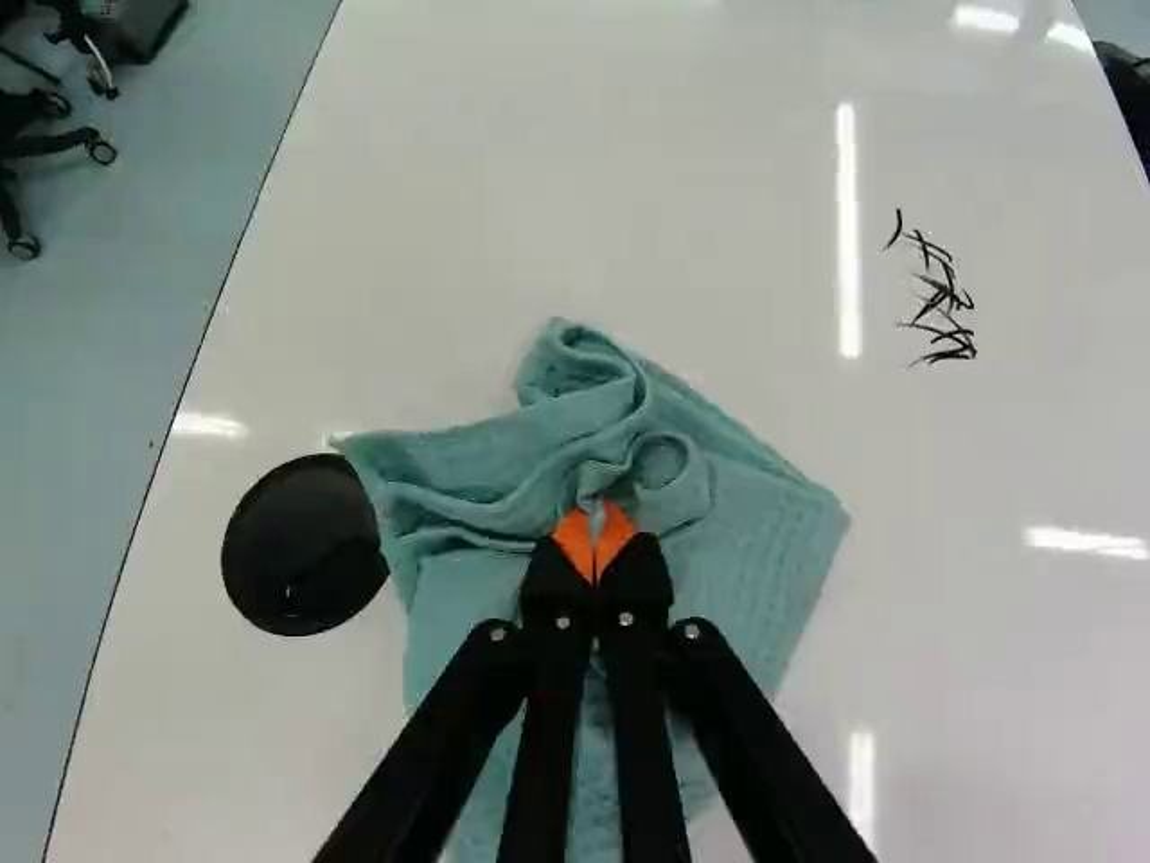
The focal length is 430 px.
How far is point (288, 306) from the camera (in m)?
0.251
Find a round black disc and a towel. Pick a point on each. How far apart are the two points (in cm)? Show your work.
Round black disc: at (304, 543), depth ~ 21.4 cm
Towel: at (739, 540), depth ~ 20.1 cm
Gap in the image plane ~ 21.3 cm
Depth gap = 21.4 - 20.1 = 1.3 cm
Total distance = sqrt(gap in the image plane**2 + depth gap**2) = sqrt(21.3**2 + 1.3**2) = 21.3 cm
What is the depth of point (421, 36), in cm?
31.0
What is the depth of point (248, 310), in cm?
25.1
